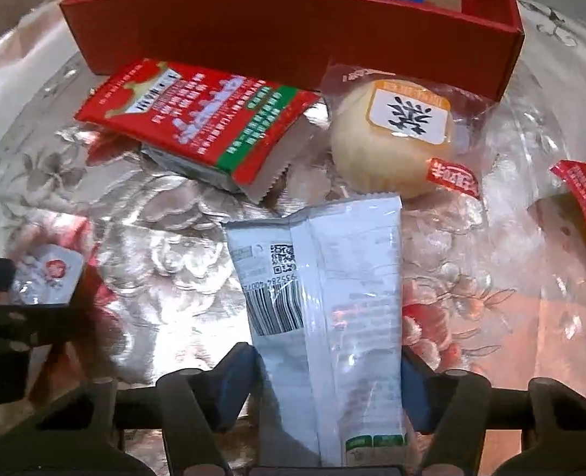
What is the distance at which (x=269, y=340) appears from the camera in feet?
0.44

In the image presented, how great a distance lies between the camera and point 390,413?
116mm

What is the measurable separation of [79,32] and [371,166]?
0.736 ft

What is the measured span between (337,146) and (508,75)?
0.10 meters

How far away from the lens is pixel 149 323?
17.5cm

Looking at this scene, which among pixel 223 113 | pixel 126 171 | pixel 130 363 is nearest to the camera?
pixel 130 363

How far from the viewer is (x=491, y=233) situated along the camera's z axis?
0.590 ft

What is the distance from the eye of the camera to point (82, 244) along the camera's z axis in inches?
7.76

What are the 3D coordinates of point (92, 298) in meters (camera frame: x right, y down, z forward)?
(-0.100, 0.029, 0.183)

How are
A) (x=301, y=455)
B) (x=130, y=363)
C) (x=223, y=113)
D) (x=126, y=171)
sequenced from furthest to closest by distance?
(x=126, y=171) > (x=223, y=113) > (x=130, y=363) > (x=301, y=455)

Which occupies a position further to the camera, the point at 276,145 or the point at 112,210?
the point at 112,210

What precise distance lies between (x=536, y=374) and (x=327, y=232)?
0.11m

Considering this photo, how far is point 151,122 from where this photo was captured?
0.19 metres

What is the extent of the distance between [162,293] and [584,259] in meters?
0.21

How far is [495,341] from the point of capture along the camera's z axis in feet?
0.51

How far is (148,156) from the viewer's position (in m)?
0.22

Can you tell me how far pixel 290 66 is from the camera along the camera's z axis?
0.711ft

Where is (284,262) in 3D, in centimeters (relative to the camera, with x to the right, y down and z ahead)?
(-0.3, 0.8, 13.6)

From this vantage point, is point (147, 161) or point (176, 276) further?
point (147, 161)

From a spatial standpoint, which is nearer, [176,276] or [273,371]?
[273,371]

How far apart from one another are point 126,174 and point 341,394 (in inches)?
6.63

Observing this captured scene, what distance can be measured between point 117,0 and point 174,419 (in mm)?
236

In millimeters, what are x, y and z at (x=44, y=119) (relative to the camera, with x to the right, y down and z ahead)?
(-185, -89, 250)
